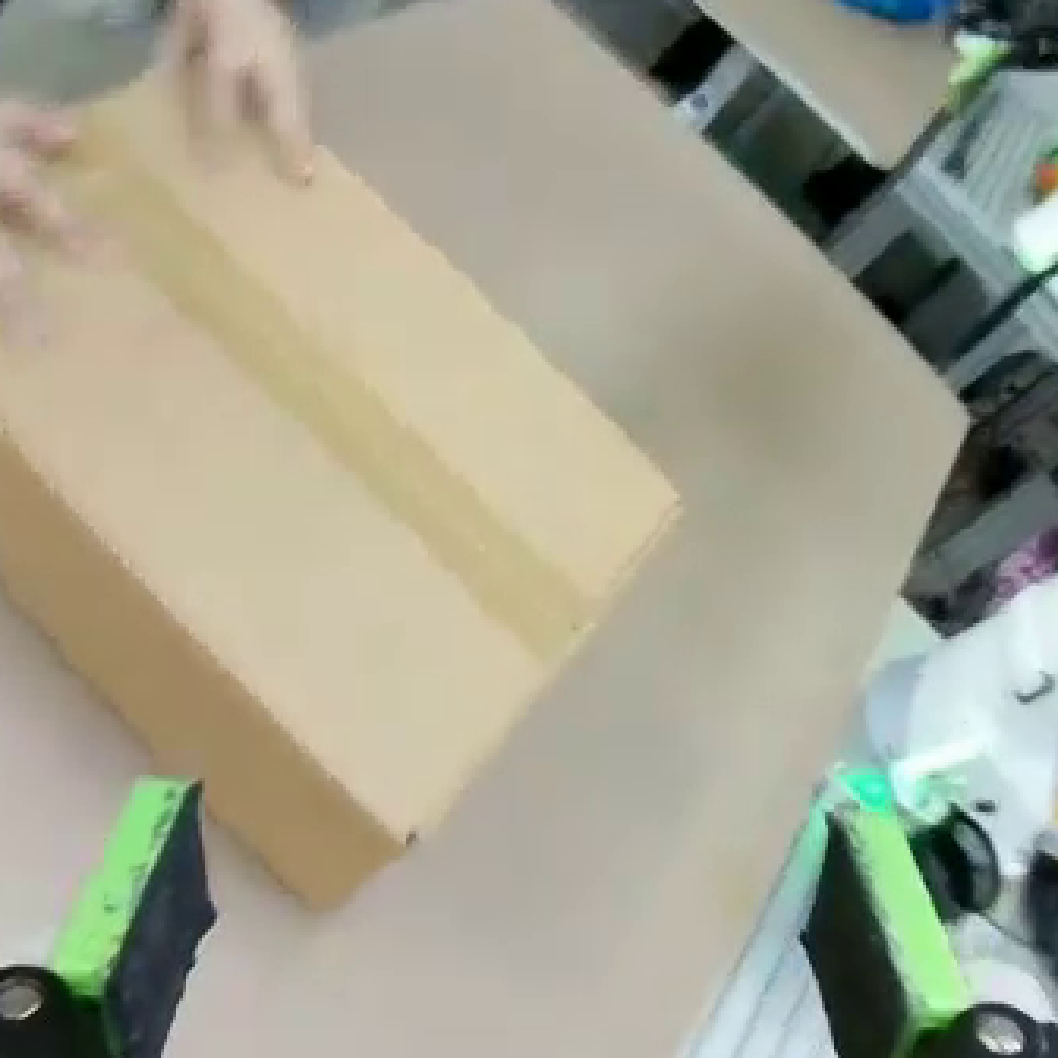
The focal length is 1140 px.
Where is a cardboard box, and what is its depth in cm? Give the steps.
Pixel: (284, 489)
Endpoints: (59, 265), (513, 720)
Span in the image = sqrt((513 - 59)^2 + (720 - 265)^2) = 643 px
Physical span ≈ 27.2 cm
Distance = focal length * physical span / span in the image = 1140 * 27.2 / 643 = 48.2 cm
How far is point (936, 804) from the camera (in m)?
0.837
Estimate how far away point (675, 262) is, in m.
0.858
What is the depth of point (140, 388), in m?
0.450
